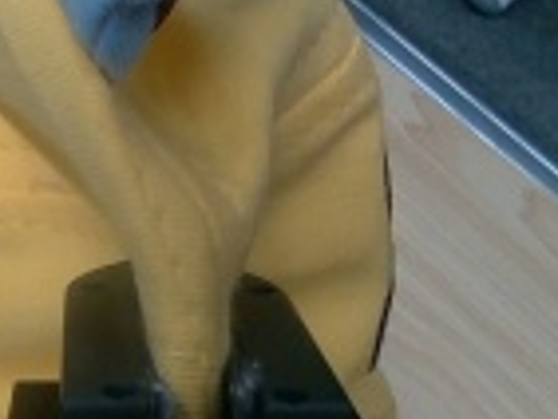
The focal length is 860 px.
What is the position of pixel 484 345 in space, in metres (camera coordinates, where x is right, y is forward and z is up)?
(0.095, 0.437, -0.066)

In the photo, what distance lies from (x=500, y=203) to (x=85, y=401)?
16.94 inches

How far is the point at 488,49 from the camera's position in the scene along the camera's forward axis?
4.750ft

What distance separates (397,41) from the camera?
140.2 centimetres

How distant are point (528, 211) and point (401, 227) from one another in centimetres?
7.3

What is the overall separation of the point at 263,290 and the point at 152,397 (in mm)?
32

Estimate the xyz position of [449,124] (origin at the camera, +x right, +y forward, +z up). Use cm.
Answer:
(8.8, 50.5, 4.5)

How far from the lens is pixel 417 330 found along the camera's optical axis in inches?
16.92

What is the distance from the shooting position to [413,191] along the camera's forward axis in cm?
47.4

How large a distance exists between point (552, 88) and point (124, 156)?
55.90 inches

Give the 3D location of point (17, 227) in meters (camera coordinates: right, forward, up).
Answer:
(-0.036, 0.115, -0.002)

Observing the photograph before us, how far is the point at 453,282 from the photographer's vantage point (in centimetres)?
45.1

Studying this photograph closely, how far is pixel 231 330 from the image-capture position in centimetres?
9.3

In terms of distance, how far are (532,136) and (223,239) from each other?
133.5 cm

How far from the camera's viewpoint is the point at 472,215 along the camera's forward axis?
18.75 inches

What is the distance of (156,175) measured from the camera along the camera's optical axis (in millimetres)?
90

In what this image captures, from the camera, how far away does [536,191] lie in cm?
49.6

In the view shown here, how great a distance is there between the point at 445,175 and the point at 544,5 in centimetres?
113.5
